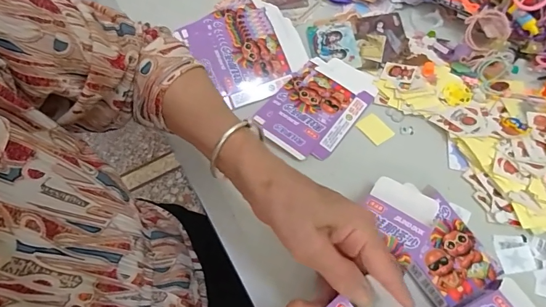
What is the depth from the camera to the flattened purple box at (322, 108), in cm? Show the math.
Edge pixels: (348, 64), (281, 147)
Physical size across the line of sight ≈ 13.3 cm
Size in the image = √((348 - 281)² + (147 - 64)²) = 107 px
Focal length ≈ 380 px
Distance = focal length · physical size / size in the image = 380 · 13.3 / 107 = 47.2 cm
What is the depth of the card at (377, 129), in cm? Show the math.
Edge pixels: (362, 117), (386, 140)
Physical size across the line of sight ≈ 4.0 cm
Size in the image = √((386 - 362)² + (140 - 117)²) = 33 px
Distance = focal length · physical size / size in the image = 380 · 4.0 / 33 = 46.1 cm
